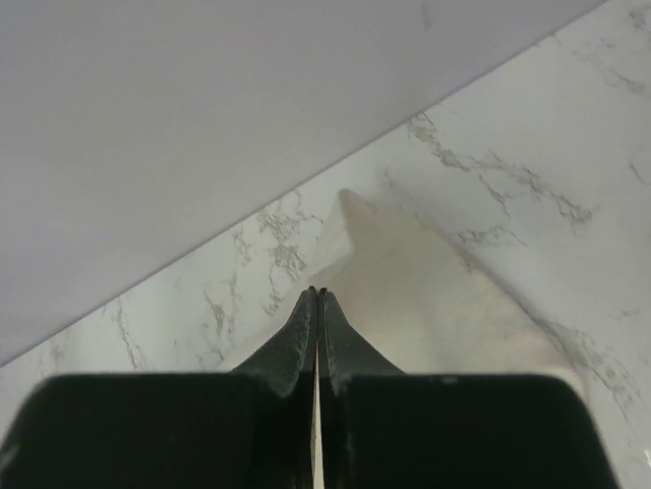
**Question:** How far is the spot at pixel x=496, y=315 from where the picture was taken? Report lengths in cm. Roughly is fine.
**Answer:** 26

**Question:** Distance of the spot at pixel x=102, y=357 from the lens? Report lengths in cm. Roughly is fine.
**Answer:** 50

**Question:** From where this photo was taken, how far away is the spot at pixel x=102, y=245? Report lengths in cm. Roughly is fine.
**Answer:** 39

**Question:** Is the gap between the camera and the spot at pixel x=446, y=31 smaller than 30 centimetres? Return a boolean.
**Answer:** True

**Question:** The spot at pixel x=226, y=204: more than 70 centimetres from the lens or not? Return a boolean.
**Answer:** False

